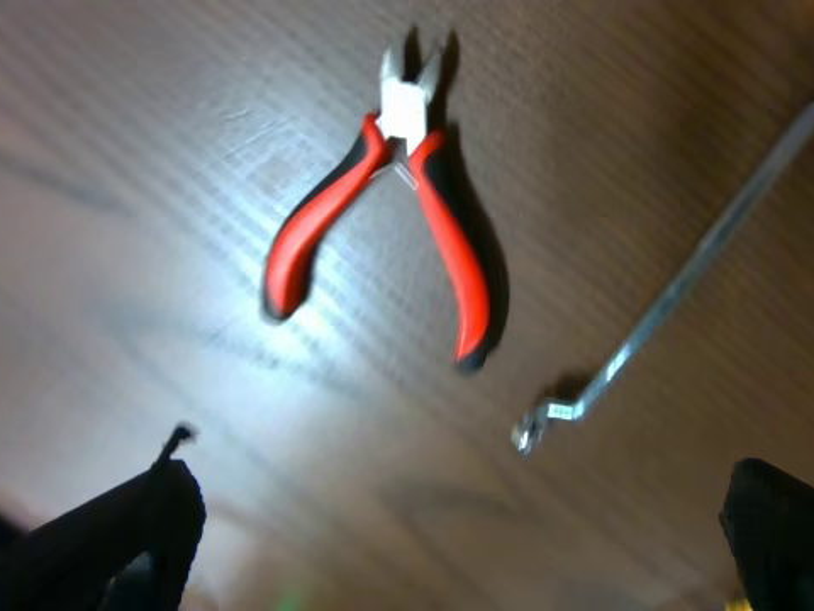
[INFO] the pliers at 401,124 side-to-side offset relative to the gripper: Left by 0.7 inches.
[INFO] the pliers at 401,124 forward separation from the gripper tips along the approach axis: 3.9 inches.
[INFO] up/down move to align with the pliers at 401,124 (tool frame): Up by 2.0 inches.
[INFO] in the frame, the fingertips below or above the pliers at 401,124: Below.
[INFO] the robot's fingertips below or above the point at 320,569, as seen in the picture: Above.
